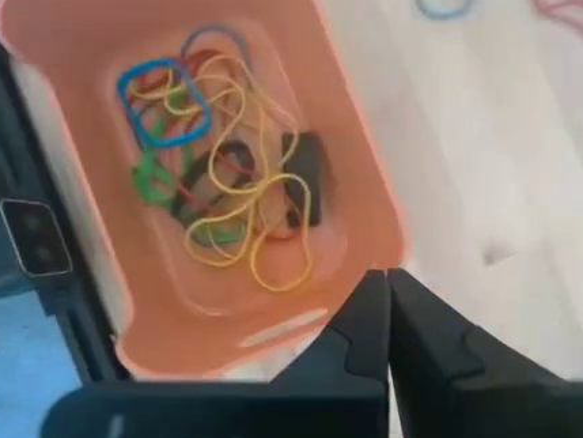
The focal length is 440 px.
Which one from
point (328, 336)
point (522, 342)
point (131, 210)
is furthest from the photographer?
point (522, 342)

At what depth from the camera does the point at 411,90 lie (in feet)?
0.964

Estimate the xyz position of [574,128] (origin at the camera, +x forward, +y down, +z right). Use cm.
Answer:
(29.9, -6.5, 20.2)

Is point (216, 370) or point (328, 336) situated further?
point (216, 370)

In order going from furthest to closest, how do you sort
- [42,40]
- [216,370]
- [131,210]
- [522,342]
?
1. [522,342]
2. [131,210]
3. [42,40]
4. [216,370]

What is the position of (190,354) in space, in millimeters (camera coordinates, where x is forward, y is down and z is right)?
(217, 65, -48)

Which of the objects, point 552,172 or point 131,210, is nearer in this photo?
point 131,210

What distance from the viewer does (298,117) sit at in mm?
286

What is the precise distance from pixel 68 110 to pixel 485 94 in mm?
257

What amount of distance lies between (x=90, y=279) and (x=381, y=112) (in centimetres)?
21.0

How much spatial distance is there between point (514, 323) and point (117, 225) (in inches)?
10.09

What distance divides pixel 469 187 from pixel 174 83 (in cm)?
20.2

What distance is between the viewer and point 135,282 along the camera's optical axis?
23.6 cm

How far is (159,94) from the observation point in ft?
0.909

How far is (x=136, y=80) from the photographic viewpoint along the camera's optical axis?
278mm

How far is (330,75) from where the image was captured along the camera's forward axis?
8.84 inches

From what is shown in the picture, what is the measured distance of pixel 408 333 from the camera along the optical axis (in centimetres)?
7.4

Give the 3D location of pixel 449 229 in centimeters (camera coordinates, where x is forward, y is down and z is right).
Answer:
(29.0, 0.7, 10.6)

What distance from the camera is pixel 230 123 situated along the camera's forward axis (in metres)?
0.282

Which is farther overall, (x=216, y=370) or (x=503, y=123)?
(x=503, y=123)

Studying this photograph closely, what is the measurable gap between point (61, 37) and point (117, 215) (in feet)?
0.311

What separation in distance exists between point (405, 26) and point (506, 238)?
16.0 cm

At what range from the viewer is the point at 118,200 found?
0.255 metres
